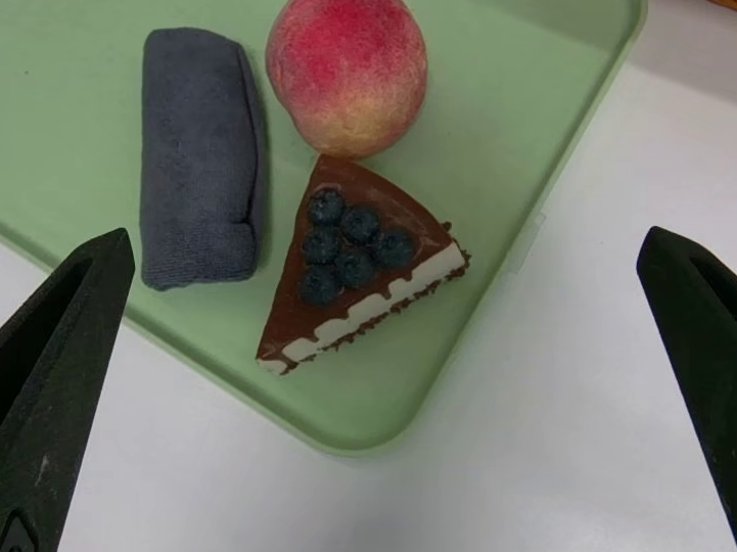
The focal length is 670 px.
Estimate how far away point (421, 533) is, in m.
0.277
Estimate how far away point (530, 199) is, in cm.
30.1
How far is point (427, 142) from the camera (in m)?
0.318
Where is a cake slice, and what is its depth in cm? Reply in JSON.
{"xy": [373, 255], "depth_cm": 26.2}
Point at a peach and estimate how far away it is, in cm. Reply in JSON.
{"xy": [346, 45], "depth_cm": 26.1}
